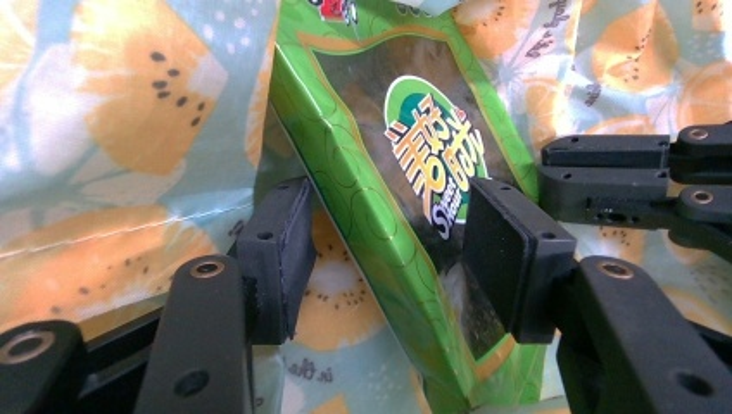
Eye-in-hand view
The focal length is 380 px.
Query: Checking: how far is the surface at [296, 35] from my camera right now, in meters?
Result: 0.088 m.
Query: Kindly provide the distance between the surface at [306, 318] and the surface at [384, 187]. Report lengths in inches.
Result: 2.2 in.
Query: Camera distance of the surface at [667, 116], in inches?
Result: 6.2 in.
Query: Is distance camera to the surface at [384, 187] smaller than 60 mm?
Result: No.
